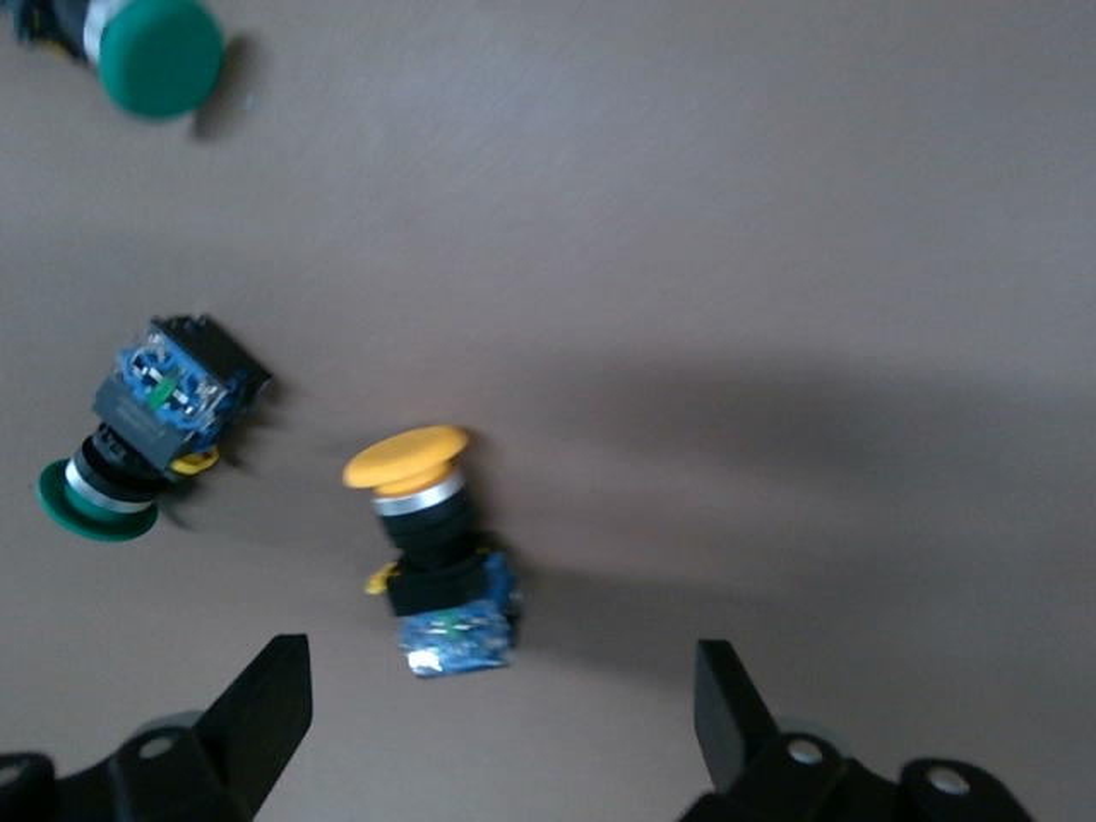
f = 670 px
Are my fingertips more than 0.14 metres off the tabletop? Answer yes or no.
No.

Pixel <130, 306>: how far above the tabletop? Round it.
Approximately 0.00 metres.

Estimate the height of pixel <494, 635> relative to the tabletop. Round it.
Approximately 0.03 metres.

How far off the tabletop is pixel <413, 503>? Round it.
Approximately 0.03 metres.

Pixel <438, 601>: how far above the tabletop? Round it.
Approximately 0.03 metres.

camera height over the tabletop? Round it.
Approximately 0.21 metres.

